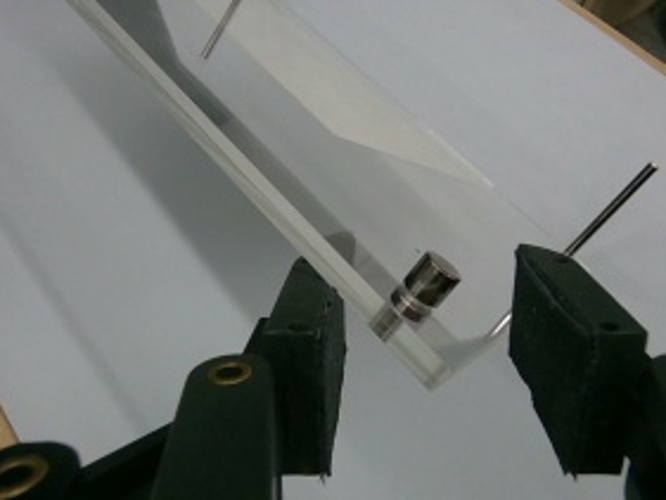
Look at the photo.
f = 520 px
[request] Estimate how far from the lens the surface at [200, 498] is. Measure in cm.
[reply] 5.1 cm
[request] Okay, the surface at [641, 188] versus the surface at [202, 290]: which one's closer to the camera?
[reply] the surface at [202, 290]
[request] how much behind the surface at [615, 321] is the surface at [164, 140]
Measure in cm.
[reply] 23.1 cm
